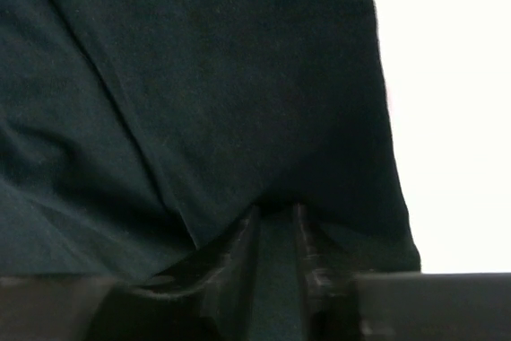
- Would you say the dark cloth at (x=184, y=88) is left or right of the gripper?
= left
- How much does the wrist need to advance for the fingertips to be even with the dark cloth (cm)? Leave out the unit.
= 2.7
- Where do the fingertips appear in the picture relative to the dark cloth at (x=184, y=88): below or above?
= below
